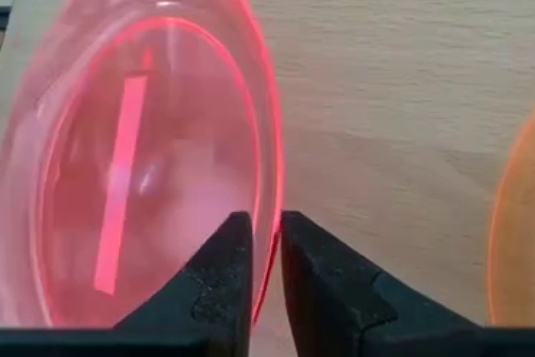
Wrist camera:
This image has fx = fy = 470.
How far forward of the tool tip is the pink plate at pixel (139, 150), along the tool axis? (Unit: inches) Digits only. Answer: 3
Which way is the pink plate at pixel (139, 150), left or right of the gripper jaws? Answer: left
